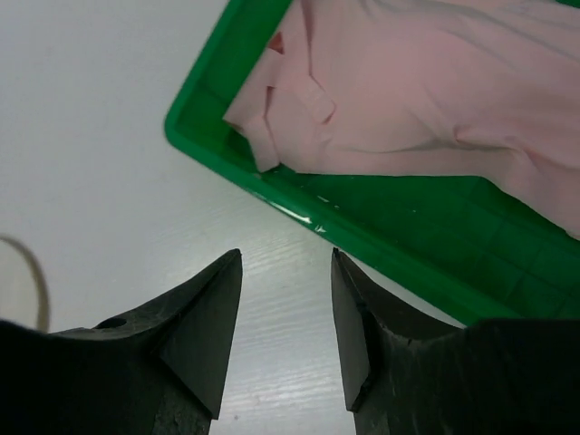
Operator: Does the TCP fall short of the green tray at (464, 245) after 80mm along its heading? Write 1 for yes and 0 for no.
Robot: 0
Operator: Does the TCP fall short of the fabric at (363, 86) after 86mm along its heading? Write 1 for yes and 0 for no.
Robot: 1
Operator: The green tray: left or right of the hand?
Robot: right
Operator: Determine whether the gripper is lined up with the fabric to a tolerance of 40mm. Write 1 for yes and 0 for no.
Robot: 0
